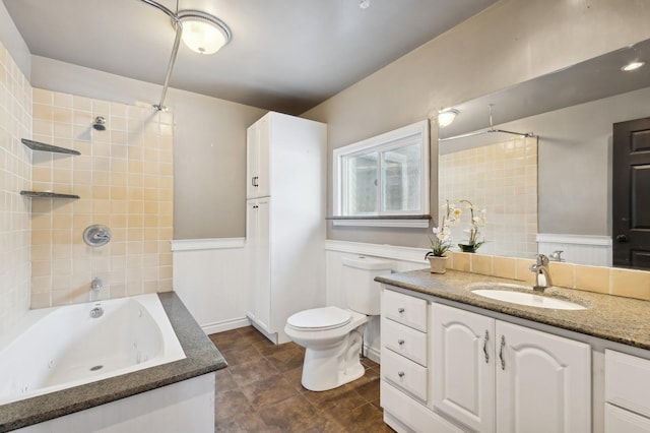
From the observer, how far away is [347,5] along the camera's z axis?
5.44ft

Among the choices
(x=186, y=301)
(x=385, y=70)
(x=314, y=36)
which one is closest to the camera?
(x=314, y=36)

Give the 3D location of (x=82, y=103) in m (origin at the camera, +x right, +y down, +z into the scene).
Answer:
(-1.97, -0.92, 2.36)

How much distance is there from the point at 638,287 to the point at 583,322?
0.52 m

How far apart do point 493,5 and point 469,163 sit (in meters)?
0.87

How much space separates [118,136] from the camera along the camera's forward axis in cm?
250

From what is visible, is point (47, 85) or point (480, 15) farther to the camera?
point (47, 85)

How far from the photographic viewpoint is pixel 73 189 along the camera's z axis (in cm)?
232

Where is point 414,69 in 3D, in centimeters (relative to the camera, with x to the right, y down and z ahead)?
(65, -106, 210)

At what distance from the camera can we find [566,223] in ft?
4.62

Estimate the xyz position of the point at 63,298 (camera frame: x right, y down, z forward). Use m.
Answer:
(-2.06, 0.64, 2.28)

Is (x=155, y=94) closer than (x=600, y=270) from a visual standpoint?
No

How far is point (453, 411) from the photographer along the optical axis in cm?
130

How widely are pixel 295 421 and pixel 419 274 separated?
1115 millimetres

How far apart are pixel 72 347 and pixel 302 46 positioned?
2.69 metres

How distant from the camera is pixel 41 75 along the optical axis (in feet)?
7.38

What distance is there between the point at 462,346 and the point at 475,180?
3.31ft

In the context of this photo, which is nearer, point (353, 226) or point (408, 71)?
point (408, 71)

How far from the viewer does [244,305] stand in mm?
3113

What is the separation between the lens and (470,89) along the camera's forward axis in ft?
5.81

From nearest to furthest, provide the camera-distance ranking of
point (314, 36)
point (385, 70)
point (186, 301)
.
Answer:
point (314, 36) < point (385, 70) < point (186, 301)

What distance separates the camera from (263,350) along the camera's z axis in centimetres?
257

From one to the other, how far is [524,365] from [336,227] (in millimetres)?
1947
